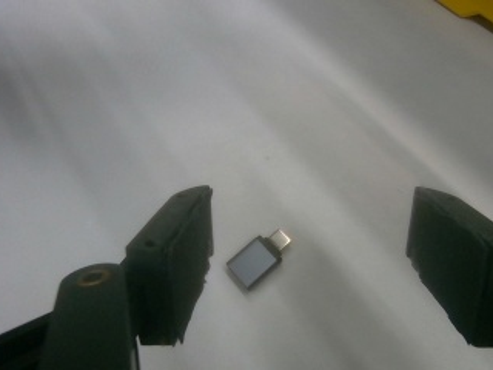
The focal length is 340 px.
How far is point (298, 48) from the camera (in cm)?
19.7
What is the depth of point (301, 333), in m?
0.129
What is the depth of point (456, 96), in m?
0.180
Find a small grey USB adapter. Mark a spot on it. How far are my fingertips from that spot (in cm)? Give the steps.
Where the fingertips would meet: at (306, 204), depth: about 11.2 cm
Small grey USB adapter: at (256, 259), depth: about 13.5 cm
Ahead = object depth - fingertip depth = 13.5 - 11.2 = 2.3 cm
Right of the fingertips: about -1.8 cm
Down from the fingertips: about 2.4 cm
Straight-line distance = sqrt(ahead^2 + right^2 + down^2) = sqrt(2.3^2 + (-1.8)^2 + 2.4^2) = 3.8 cm
